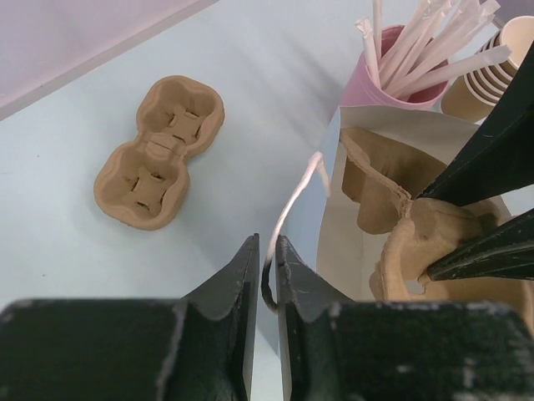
Which side of the pink cup would I tap, right or left as seen in the image, to move it closer to the brown pulp cup carrier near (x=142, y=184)? Answer: right
For the quickest grab of the pink cup, should the gripper parked at the left or right edge of the picture be used? Answer: right
For a loop over y counting down from height-1 in top-left-origin pixel coordinates, which is reached first, the pink cup or the brown pulp cup carrier? Answer: the brown pulp cup carrier
Which side of the frame, left or right, is free of the brown pulp cup carrier? Answer: right
